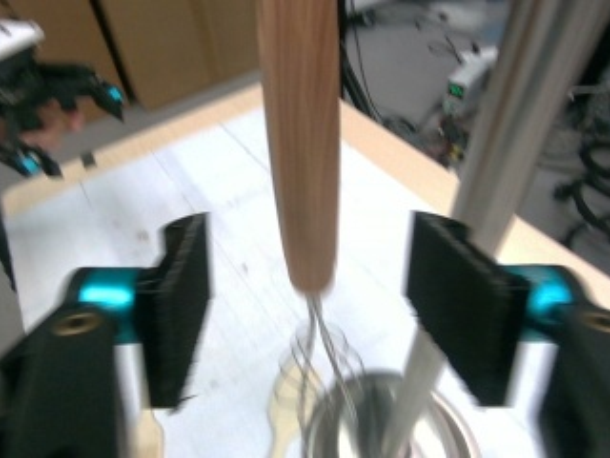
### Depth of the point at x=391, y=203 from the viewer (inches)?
Around 22.0 inches.

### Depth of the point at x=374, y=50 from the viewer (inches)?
Around 85.9 inches.

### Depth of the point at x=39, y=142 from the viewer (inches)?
Around 15.7 inches.

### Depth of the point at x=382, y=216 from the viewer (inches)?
Around 21.5 inches.

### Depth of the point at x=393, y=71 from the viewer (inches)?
Around 79.7 inches.

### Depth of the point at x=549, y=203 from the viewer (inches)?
Around 55.4 inches.

